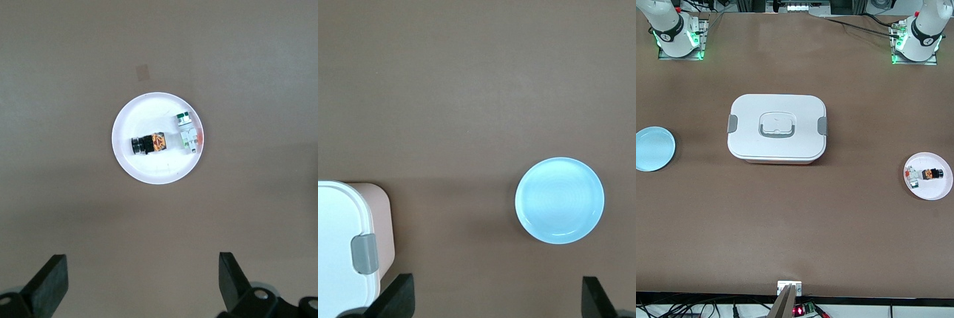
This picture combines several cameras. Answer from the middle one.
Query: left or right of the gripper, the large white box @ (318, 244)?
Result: left
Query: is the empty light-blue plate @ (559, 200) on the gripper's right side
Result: yes
